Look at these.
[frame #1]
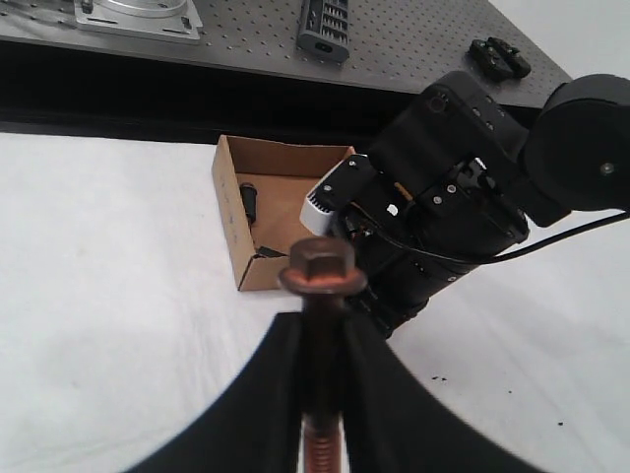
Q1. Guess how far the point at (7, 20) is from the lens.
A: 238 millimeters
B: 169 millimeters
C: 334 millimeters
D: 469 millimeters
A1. D: 469 millimeters

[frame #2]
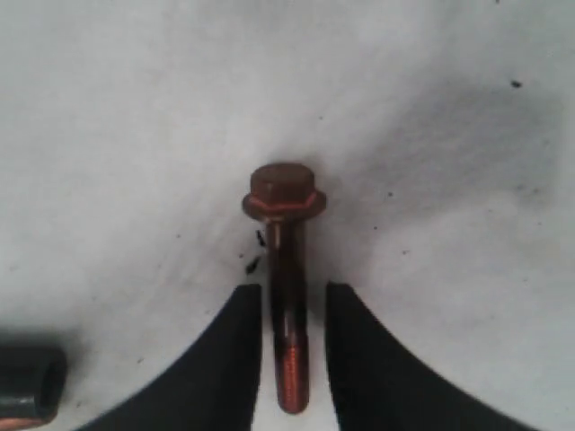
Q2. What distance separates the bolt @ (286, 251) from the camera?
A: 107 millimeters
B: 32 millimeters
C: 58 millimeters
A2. A: 107 millimeters

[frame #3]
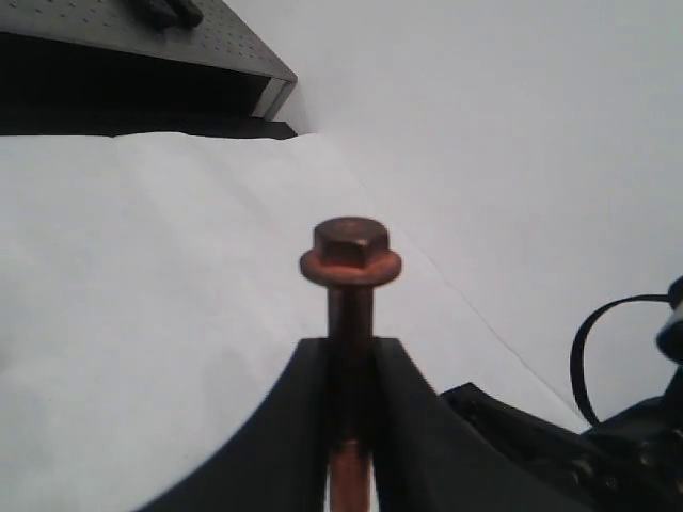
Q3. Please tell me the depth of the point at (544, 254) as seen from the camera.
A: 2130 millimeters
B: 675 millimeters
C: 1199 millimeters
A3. B: 675 millimeters

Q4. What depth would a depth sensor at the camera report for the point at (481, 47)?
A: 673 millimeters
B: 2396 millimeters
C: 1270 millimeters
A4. A: 673 millimeters

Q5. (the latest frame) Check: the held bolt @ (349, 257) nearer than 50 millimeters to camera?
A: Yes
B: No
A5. B: No

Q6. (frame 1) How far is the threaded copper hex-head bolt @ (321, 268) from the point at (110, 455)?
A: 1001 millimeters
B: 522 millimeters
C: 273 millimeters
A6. C: 273 millimeters

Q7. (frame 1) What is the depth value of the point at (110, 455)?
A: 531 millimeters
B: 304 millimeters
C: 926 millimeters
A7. B: 304 millimeters

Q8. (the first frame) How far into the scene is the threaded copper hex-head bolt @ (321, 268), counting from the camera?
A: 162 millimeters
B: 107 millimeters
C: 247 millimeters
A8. B: 107 millimeters

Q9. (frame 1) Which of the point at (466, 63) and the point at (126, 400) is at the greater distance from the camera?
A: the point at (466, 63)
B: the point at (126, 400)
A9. A: the point at (466, 63)

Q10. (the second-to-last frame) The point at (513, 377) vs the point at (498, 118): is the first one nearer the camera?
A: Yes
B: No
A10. B: No

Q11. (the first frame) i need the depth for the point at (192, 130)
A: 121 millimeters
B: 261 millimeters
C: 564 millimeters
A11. C: 564 millimeters

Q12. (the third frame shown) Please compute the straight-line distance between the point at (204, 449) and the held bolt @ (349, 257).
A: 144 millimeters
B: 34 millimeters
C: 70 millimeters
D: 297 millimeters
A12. D: 297 millimeters

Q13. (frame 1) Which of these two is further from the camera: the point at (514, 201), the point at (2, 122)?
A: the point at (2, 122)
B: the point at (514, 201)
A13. A: the point at (2, 122)

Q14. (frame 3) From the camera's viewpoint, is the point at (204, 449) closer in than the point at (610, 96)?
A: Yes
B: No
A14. A: Yes

